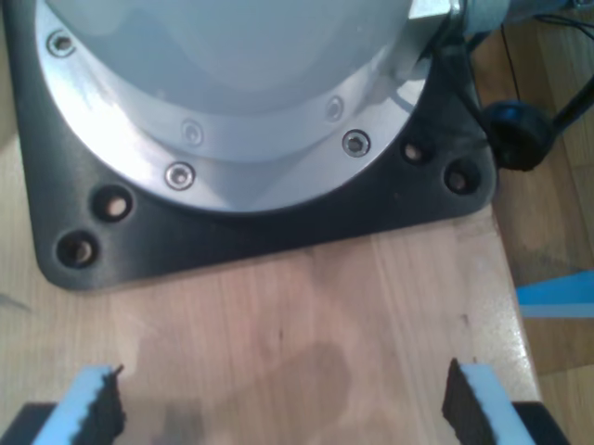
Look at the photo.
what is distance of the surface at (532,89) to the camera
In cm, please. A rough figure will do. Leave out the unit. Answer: 109
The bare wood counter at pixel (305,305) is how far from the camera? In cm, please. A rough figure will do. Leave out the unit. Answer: 18
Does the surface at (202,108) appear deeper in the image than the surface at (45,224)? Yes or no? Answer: No.
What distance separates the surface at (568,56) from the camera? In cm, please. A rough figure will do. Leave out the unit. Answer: 110
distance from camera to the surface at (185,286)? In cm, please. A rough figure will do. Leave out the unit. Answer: 18
